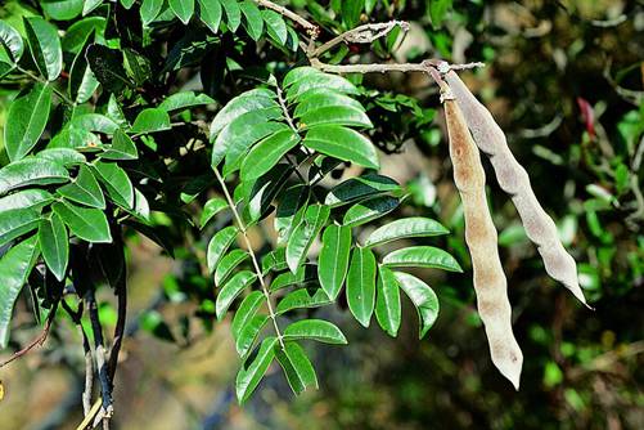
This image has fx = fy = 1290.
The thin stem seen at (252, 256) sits 0.583 meters from the camera.
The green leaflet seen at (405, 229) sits 0.581 meters from the camera.
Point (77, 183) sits 0.536 meters from the camera.
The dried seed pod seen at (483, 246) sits 0.550 meters from the camera.
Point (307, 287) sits 0.586 meters from the camera.
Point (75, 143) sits 0.560 meters from the camera.
